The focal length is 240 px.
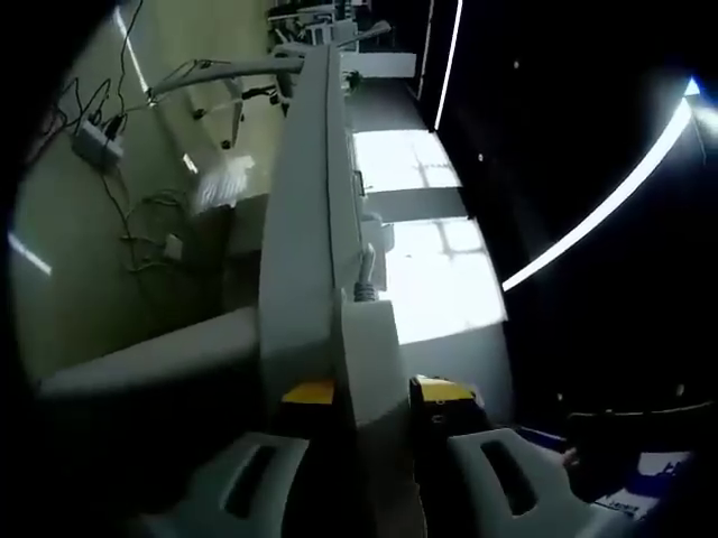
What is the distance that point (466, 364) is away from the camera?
249.7 centimetres

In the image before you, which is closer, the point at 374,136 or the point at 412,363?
the point at 412,363

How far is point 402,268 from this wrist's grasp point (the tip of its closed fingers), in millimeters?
2841

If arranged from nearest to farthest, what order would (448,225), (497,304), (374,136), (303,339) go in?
1. (303,339)
2. (497,304)
3. (448,225)
4. (374,136)

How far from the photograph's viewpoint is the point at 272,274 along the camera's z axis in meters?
0.13

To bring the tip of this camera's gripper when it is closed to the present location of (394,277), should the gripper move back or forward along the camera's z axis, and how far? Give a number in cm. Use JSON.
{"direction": "forward", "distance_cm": 276.9}

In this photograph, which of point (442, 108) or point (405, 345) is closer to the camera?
point (405, 345)

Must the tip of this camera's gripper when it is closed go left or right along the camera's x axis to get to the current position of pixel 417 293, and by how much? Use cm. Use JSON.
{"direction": "right", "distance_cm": 54.0}

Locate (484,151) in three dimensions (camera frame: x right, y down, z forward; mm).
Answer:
(1606, -1720, 2846)

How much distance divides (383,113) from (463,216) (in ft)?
10.06

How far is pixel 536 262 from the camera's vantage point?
2.24 m

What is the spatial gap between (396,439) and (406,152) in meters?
4.39

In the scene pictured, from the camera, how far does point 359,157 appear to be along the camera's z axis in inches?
148.23

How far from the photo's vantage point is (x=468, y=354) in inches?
100.28

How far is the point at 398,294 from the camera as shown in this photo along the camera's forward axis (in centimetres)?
281.0

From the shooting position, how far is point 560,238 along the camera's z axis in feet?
5.97

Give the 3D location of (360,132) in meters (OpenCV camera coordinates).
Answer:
(-0.251, -2.683, 4.048)

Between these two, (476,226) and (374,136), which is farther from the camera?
(374,136)

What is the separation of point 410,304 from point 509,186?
1.97 metres

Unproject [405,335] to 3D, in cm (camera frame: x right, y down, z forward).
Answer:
(36.7, 75.2, 261.7)

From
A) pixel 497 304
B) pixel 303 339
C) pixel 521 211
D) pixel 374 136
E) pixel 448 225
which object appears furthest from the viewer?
pixel 374 136

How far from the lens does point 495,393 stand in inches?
92.88

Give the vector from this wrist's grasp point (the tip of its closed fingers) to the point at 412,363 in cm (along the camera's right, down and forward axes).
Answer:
(43.9, 100.5, 236.6)

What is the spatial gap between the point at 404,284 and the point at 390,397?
9.174 feet

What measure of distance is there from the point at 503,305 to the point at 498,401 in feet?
4.20

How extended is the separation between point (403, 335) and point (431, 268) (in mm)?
931

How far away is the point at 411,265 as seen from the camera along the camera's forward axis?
9.727 ft
